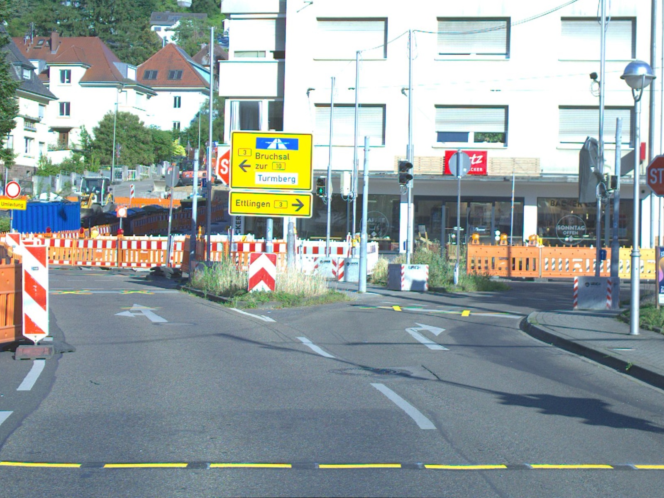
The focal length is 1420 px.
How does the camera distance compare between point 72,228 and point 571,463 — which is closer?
point 571,463

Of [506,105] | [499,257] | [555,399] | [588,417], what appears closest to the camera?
[588,417]

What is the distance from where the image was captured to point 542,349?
18.7 meters

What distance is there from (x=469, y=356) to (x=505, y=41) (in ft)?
108

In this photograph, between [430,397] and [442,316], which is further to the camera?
[442,316]

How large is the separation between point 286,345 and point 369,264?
18637 mm

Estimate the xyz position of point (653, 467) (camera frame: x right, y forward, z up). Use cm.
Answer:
(212, 938, -143)

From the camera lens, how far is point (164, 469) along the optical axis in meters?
8.92

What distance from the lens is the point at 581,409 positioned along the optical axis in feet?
39.9

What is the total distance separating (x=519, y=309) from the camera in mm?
27312

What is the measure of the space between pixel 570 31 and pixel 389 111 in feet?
22.0

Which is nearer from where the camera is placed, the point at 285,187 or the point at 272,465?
the point at 272,465

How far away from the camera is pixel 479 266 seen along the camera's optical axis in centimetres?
4244

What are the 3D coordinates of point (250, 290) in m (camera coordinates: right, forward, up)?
(-1.56, 27.14, -0.79)

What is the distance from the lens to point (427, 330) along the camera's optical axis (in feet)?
69.6

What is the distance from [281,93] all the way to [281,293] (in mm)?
24452

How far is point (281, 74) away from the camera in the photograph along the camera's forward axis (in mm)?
50521

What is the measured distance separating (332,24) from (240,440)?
40.8 metres

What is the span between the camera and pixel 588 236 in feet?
158

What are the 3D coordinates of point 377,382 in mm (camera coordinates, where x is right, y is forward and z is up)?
(456, 14171, -1320)

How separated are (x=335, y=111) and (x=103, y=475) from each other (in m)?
41.5

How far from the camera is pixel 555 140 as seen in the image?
48179mm

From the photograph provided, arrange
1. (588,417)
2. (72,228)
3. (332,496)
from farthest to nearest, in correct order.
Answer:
(72,228) → (588,417) → (332,496)
